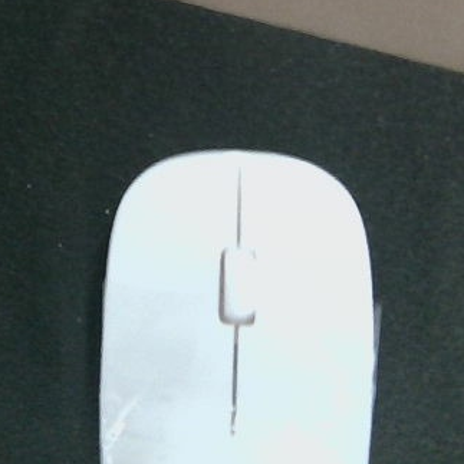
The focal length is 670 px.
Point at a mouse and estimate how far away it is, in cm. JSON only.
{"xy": [239, 339], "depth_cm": 14.7}
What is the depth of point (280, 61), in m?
0.154
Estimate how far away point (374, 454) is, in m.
0.168
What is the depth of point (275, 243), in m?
0.149
